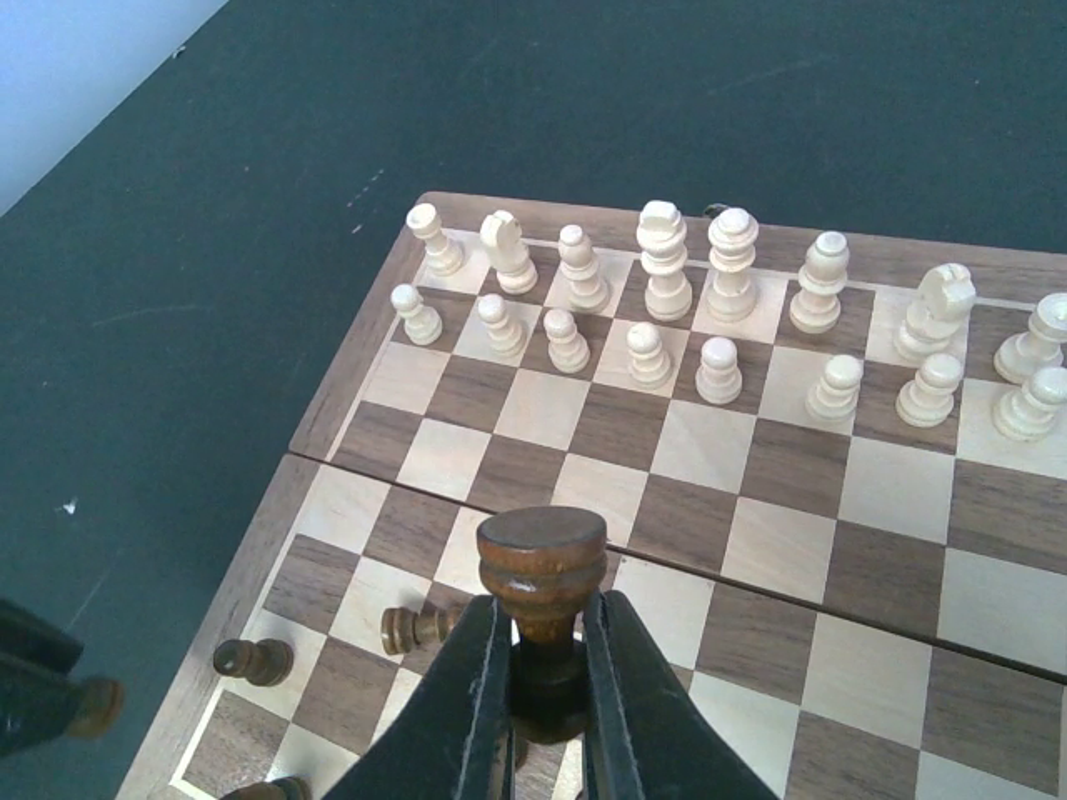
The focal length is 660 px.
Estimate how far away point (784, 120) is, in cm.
31.5
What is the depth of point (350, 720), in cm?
21.5
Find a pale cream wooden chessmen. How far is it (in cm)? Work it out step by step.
Pixel: (824, 274)
Opposite edges: (799, 277), (842, 287)
Size in pixels = sqrt((842 - 799)**2 + (287 - 277)**2) = 44 px
Real size ~ 1.4 cm
Depth = focal length * real size / size in pixels = 660 * 1.4 / 44 = 21.0 cm
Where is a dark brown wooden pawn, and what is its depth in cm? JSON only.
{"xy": [260, 662], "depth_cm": 21.6}
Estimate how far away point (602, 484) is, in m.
0.23
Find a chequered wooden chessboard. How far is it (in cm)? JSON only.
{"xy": [924, 534], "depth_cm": 19.7}
